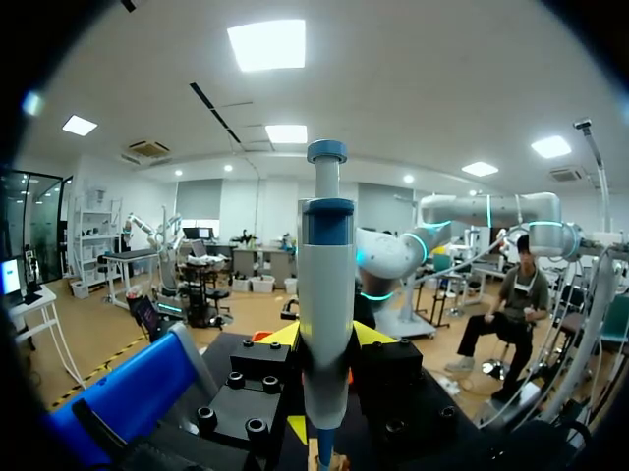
**Question:** How far is the spot at pixel 316,111 from where the picture was taken?
**Answer:** 2.19 m

**Question:** How far does the camera sit from the spot at pixel 445,389?
**Answer:** 1.14 m

**Question:** How far from the camera would you say the spot at pixel 345,80 is?
**Answer:** 1.56 m

